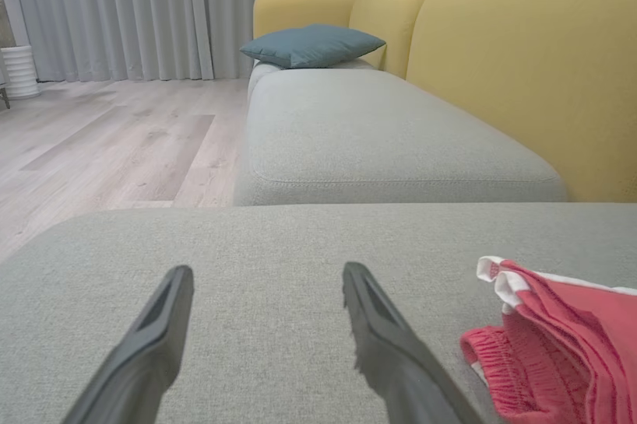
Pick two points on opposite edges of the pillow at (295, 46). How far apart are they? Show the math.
True size ≈ 63.2 cm
Endpoints: (243, 46), (381, 46)
Size in the image = 381 - 243 = 138 px
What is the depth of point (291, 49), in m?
1.554
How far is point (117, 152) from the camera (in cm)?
177.5
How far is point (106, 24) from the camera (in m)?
3.335
